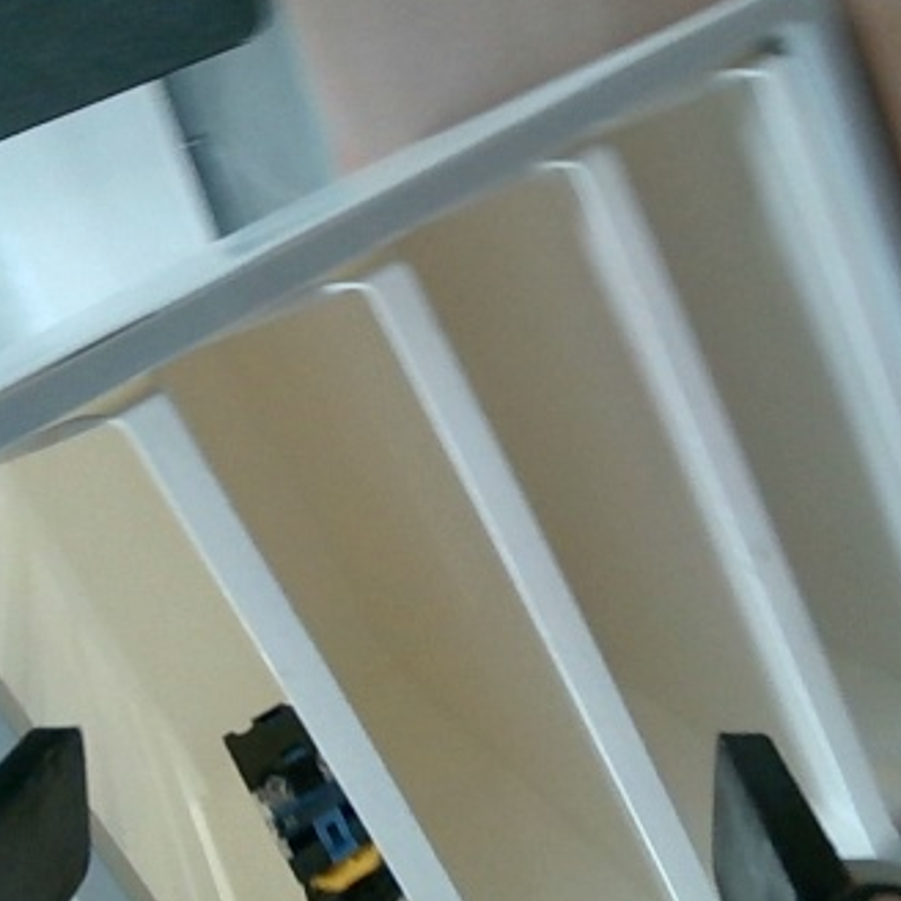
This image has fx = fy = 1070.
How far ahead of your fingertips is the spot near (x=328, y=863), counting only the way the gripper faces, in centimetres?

12.1

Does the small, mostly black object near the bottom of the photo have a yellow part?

Yes, it has a yellow part.

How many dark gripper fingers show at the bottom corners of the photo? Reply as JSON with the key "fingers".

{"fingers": 2}

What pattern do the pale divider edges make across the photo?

Slanted, roughly parallel stripes

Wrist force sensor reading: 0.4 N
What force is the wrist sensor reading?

The wrist force sensor reads 0.4 N.

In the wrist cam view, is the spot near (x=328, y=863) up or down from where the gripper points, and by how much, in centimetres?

down 7.9

